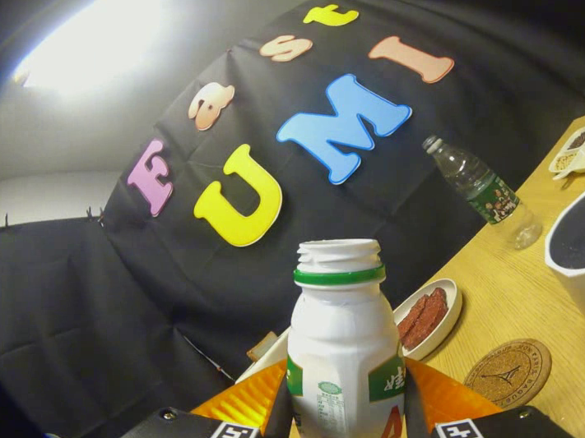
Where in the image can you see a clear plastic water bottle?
[484, 191]

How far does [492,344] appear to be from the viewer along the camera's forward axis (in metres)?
0.160

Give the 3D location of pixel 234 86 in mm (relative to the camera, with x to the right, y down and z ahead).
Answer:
(-247, -581, 905)

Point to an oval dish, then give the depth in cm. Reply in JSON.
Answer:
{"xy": [431, 316], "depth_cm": 28.2}

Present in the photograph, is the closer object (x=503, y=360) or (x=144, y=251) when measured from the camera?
(x=503, y=360)

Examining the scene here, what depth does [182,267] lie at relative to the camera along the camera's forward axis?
2.932 ft

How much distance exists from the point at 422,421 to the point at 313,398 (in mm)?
46

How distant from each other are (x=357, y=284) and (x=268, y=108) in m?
0.872

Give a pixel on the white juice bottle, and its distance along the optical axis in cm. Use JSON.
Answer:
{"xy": [344, 366], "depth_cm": 8.5}

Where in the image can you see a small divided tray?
(584, 148)

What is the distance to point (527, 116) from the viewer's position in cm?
51.7

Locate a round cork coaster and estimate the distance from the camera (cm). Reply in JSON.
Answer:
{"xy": [509, 371], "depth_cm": 11.2}

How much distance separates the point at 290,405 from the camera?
0.095 m

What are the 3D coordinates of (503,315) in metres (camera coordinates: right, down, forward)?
(0.196, 0.102, 0.182)

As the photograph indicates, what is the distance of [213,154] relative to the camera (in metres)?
0.897

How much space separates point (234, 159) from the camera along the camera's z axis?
0.857 m

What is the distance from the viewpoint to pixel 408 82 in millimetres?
667

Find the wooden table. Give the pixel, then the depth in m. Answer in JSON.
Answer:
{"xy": [558, 341], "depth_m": 0.094}

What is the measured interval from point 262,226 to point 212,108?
1.899 feet

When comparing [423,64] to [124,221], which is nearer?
[423,64]

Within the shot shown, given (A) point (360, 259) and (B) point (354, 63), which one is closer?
(A) point (360, 259)

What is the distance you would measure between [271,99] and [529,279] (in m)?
0.893

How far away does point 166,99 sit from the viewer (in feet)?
3.458
